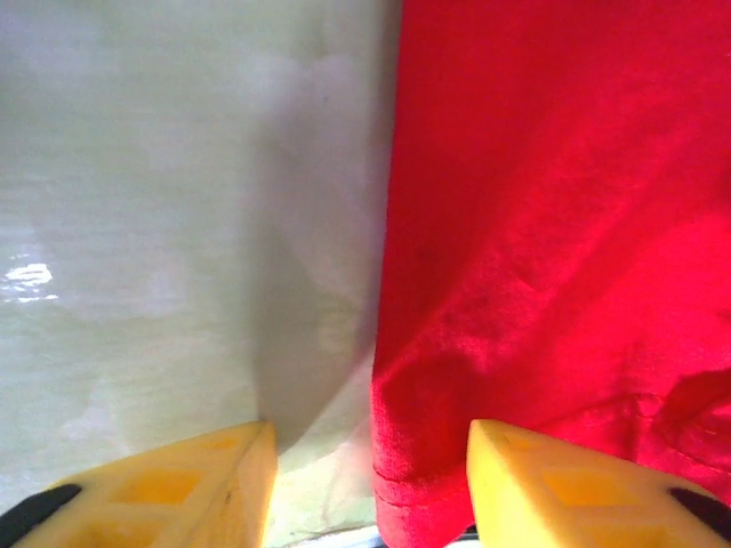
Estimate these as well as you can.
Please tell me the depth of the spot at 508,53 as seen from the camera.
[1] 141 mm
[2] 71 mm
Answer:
[2]
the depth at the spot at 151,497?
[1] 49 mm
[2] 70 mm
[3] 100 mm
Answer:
[2]
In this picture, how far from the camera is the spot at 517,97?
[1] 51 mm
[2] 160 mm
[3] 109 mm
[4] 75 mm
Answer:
[4]
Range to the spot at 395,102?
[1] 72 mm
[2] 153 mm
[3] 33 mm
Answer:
[1]
